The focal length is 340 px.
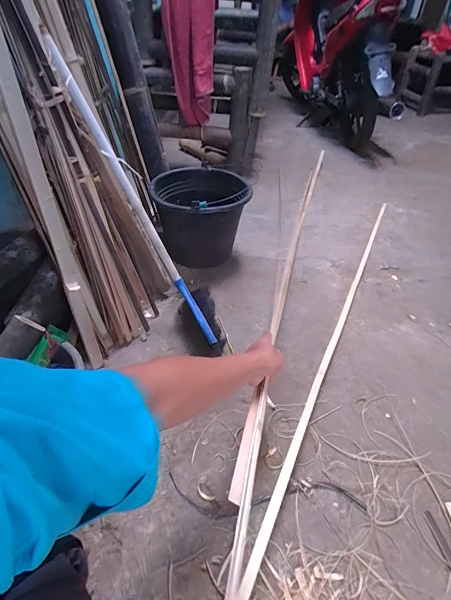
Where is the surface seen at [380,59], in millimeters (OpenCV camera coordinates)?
(766, -1191, 1681)

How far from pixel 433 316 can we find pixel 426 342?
138mm

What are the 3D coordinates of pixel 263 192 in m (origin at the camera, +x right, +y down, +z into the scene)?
(0.182, -0.514, 1.623)

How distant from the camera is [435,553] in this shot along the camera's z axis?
594 millimetres

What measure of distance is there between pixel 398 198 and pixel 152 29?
1349 millimetres

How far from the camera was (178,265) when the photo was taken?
4.023 feet

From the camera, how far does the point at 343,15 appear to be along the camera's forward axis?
67.00 inches

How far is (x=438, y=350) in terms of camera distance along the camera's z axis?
3.148 ft

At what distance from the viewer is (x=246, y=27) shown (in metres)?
1.42

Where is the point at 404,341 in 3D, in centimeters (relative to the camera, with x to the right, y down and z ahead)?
(51.9, 12.1, 98.3)

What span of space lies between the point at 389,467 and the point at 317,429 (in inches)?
6.24

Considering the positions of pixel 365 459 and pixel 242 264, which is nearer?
pixel 365 459

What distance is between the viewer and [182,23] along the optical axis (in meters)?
1.43

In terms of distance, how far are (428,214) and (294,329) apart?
1.06 metres

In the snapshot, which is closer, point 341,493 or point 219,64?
point 341,493

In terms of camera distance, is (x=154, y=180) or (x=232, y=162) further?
(x=232, y=162)

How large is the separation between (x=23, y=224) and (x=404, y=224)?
4.760ft

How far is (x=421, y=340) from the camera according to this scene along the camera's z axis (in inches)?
38.95

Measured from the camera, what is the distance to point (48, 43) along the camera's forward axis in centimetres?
57.3

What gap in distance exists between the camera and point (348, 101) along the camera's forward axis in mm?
2117

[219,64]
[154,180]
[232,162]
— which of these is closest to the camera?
[154,180]

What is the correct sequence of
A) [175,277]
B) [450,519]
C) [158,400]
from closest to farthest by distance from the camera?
[158,400], [450,519], [175,277]

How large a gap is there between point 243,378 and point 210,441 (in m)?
0.28
